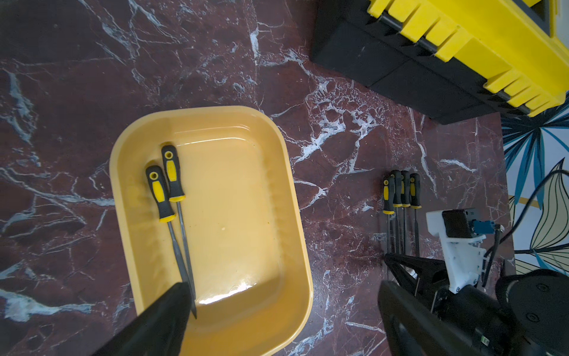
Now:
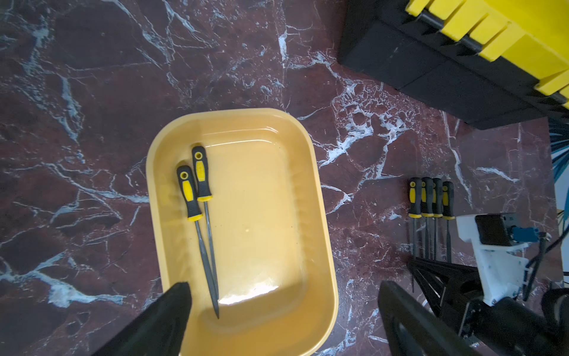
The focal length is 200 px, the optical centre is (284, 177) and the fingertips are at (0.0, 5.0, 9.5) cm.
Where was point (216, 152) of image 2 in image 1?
[188, 151]
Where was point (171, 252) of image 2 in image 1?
[141, 256]
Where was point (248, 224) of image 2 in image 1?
[224, 222]
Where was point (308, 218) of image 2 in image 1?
[284, 214]
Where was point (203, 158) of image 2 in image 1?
[173, 157]
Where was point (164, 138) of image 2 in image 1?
[129, 137]
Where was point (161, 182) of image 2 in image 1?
[128, 184]
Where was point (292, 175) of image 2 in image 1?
[266, 172]
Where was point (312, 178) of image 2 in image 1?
[285, 175]
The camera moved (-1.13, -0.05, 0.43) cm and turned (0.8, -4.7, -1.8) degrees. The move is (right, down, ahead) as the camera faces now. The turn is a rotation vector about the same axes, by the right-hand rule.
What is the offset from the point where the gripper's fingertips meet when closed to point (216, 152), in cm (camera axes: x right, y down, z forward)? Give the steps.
Same point in image 1: (188, 151)
Lens distortion: small
Without the rotation = (188, 151) rotated by (-0.8, 4.7, 1.8) degrees = (208, 152)
Parallax in x = 208 − 216 = -8 px, too small to triangulate
Estimated depth ≈ 25.1 cm
Right of the camera ≈ -8.5 cm
Down from the camera ≈ -2.9 cm
From the fingertips = (right, down, depth) − fingertips = (-8.5, -2.9, 25.1) − (0.0, 5.0, 9.5) = (-8.5, -7.9, 15.6) cm
Is that point where the fingertips would close? no
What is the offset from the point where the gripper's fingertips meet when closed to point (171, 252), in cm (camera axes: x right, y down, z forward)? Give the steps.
Same point in image 1: (141, 256)
Lens distortion: small
Without the rotation = (141, 256) rotated by (-0.8, 4.7, 1.8) degrees = (162, 251)
Parallax in x = 162 − 171 = -9 px, too small to triangulate
Estimated depth ≈ 19.3 cm
Right of the camera ≈ -10.9 cm
Down from the camera ≈ 6.8 cm
From the fingertips = (right, down, depth) − fingertips = (-10.9, 6.8, 19.3) − (0.0, 5.0, 9.5) = (-10.9, 1.8, 9.8) cm
Is that point where the fingertips would close? no
